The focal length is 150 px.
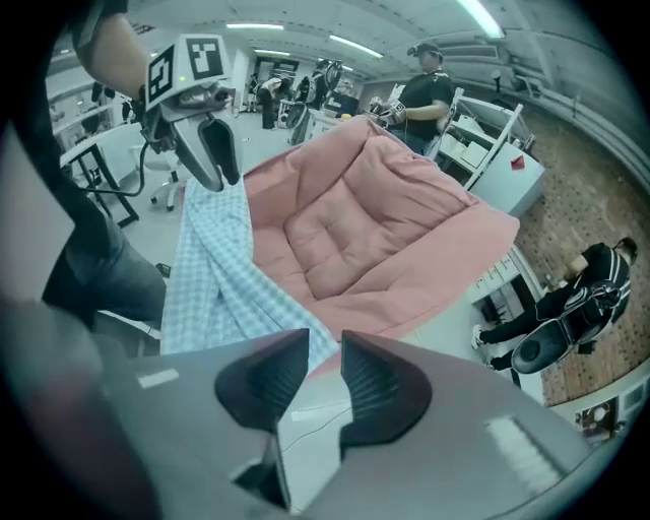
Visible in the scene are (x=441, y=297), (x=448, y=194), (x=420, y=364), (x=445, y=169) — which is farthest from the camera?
(x=445, y=169)

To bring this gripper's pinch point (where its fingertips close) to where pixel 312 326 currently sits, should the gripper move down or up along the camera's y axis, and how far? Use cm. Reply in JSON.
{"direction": "down", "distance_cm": 6.0}

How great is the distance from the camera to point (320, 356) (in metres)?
0.201

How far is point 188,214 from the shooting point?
1.042 feet

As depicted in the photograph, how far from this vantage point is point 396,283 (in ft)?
0.852

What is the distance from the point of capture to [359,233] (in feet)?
1.484

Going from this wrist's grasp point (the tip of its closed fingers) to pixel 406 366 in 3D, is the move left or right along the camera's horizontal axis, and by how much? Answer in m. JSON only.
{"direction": "right", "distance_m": 0.040}

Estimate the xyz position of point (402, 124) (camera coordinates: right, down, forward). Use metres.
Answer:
(0.622, -1.093, 0.987)

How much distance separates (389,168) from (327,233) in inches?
11.27

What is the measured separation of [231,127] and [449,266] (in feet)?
1.317

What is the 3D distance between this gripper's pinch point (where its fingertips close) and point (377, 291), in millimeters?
190

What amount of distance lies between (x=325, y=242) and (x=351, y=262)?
0.139 m

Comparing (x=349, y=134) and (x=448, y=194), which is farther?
(x=349, y=134)

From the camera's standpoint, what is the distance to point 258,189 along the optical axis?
1.497 ft

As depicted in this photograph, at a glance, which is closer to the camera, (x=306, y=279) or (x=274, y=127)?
(x=306, y=279)

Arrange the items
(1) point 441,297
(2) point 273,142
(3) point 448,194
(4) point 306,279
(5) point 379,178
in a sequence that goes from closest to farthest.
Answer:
1. (1) point 441,297
2. (3) point 448,194
3. (5) point 379,178
4. (4) point 306,279
5. (2) point 273,142

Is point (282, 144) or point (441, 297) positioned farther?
point (282, 144)

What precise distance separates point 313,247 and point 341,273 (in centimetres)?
15.4

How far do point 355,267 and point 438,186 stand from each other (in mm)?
298

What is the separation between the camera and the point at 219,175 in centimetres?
15.8

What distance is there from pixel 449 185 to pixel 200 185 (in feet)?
2.270

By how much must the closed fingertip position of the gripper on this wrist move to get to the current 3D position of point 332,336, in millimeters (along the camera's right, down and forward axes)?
(13, 76, 114)

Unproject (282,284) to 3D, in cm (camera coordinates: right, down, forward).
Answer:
(-14.6, 9.8, 46.8)

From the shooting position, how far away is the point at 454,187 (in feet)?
0.974

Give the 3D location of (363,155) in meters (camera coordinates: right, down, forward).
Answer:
(0.114, -0.326, 0.453)

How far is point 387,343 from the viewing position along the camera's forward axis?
7.8cm

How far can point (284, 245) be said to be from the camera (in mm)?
557
